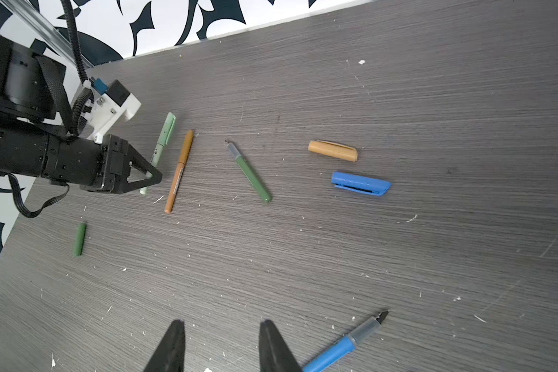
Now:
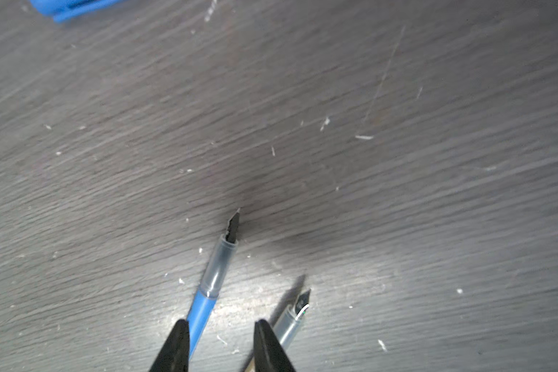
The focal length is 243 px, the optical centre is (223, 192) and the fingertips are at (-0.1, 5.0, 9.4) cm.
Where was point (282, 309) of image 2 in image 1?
out of view
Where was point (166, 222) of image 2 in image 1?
[340, 292]
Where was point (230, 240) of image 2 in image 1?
[378, 321]
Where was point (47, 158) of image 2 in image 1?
[293, 229]
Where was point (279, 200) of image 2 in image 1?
[414, 320]
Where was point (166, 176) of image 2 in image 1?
[352, 271]
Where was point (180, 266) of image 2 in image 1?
[336, 318]
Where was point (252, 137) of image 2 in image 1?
[411, 281]
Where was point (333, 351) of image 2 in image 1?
out of view
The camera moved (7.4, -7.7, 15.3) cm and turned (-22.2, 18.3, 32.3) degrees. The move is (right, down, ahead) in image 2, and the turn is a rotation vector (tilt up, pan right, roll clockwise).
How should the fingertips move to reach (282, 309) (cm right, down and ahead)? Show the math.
In image 1: out of view, so can't triangulate
Estimated depth ≈ 13.0 cm
Right of the camera ≈ 3.2 cm
Down from the camera ≈ 5.9 cm
From the fingertips = (right, down, depth) − fingertips = (3.2, 5.9, 13.0) − (-0.1, 5.0, 9.4) = (3.3, 0.9, 3.6) cm
Between the fingers? no
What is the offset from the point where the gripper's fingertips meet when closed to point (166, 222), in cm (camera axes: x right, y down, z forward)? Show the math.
In image 1: (340, 292)
Lens distortion: small
Without the rotation = (340, 292) rotated by (22.2, -18.3, -32.3) degrees = (261, 145)
Disparity in x = 261 − 166 = 95 px
Pixels from centre = 261 − 223 = 38 px
Depth = (focal length × move right − pixels from centre × move ahead) / disparity = (243 × 7.4 − 38 × 15.3) / 95 = (1798.2 − 581.4) / 95 = 1216.8 / 95 = 12.8 cm
Right of the camera = (x − centre x) × depth / focal length = (166 − 223) × 12.8 / 243 = -3.0 cm
Down from the camera = (y − centre y) × depth / focal length = (222 − 192) × 12.8 / 243 = 1.6 cm
From the fingertips = (right, down, depth) − fingertips = (-3.0, 1.6, 12.8) − (-0.1, 5.0, 9.4) = (-2.9, -3.4, 3.4) cm
Between the fingers? no
